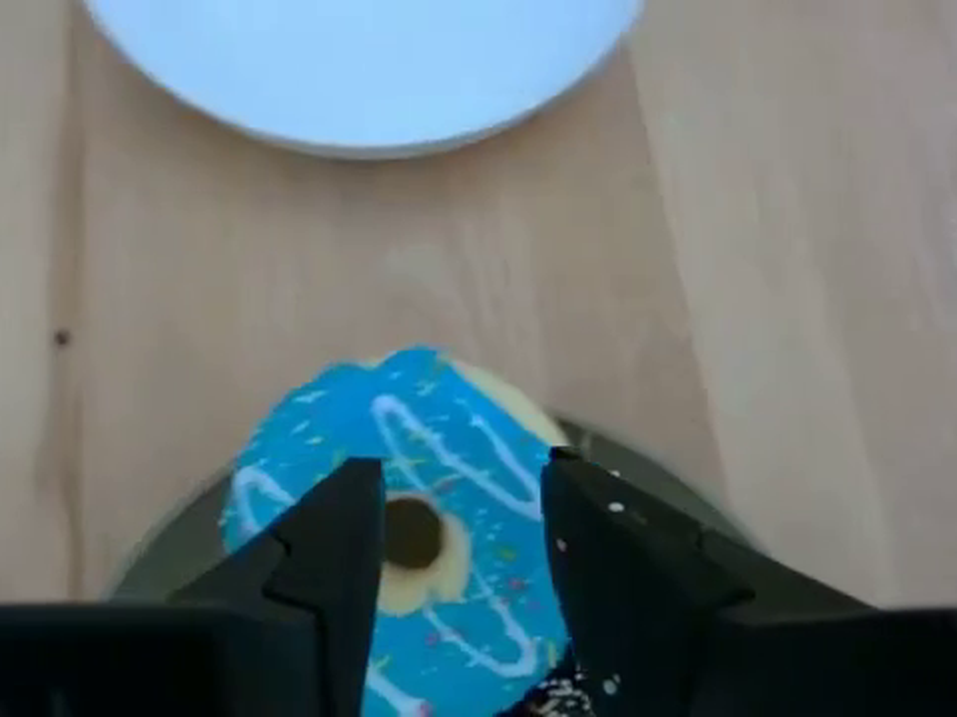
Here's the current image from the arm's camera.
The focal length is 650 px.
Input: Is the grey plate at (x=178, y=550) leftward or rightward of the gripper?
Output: left
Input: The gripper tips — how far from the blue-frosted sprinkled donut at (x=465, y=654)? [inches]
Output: 1.9 in
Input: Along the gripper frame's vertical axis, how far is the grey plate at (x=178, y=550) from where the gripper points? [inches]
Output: 2.2 in down
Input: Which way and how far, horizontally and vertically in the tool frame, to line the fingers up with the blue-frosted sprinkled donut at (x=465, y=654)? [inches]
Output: 0.1 in to the right and 1.9 in down
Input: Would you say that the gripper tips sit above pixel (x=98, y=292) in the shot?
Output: no
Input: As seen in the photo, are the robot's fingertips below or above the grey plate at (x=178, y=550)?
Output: above
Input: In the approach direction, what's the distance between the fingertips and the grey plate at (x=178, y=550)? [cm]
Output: 5.3 cm
